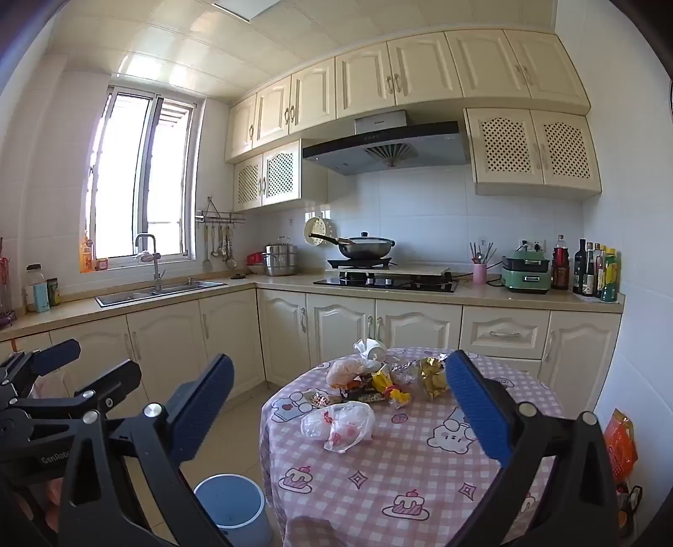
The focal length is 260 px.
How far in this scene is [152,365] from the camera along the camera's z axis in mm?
981

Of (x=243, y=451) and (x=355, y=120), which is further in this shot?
(x=355, y=120)

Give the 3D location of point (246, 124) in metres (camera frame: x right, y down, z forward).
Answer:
(-0.744, -1.271, 1.721)

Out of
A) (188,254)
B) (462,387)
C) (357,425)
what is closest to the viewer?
(462,387)

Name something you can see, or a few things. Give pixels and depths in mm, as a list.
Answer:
- white plastic bag (339,425): 342 mm
- round table (421,484): 242 mm

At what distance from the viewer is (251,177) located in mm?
1902

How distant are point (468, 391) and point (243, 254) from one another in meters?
2.27

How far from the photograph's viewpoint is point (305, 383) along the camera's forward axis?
0.53 metres

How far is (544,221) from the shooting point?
1.18 meters

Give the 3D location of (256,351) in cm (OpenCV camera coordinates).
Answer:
(-54.6, 46.1, 161.9)

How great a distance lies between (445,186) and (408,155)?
316 mm

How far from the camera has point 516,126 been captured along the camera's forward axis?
93.0cm

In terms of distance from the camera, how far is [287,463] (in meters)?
0.29

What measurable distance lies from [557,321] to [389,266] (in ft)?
3.43

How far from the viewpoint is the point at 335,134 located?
60.82 inches

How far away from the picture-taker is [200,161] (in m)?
1.70

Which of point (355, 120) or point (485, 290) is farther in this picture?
point (355, 120)

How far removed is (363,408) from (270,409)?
0.668ft
